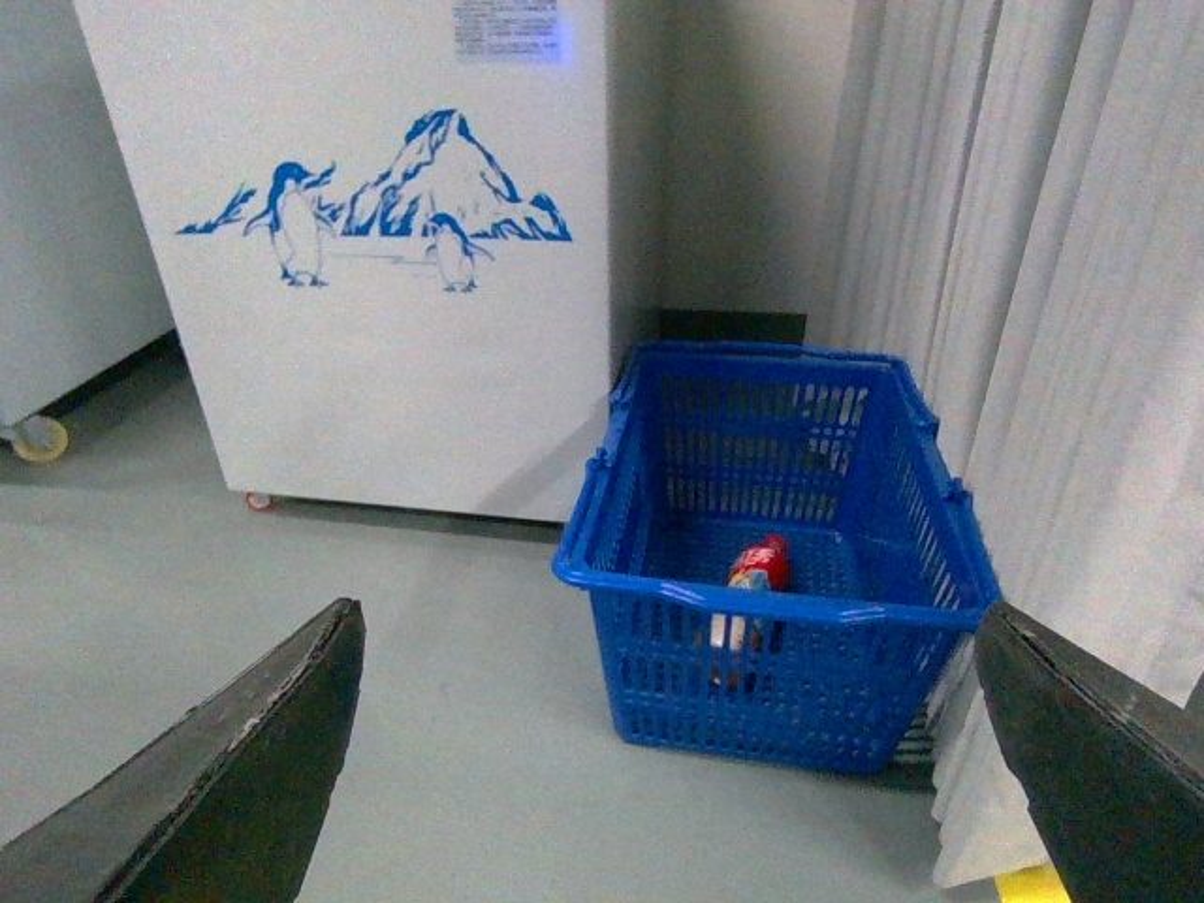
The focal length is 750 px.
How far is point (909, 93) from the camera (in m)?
0.795
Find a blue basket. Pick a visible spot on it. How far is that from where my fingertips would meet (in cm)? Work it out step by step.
Where the fingertips would meet: at (661, 628), depth ≈ 10.0 cm
Blue basket: at (828, 706), depth ≈ 62.9 cm
Forward = object depth − fingertip depth = 62.9 − 10.0 = 52.9 cm
Right of the fingertips ≈ 18.2 cm
Down from the fingertips ≈ 18.5 cm
Distance = √(forward² + right² + down²) = √(52.9² + 18.2² + 18.5²) = 58.9 cm
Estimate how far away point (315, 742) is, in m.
0.085
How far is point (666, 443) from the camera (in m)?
0.923
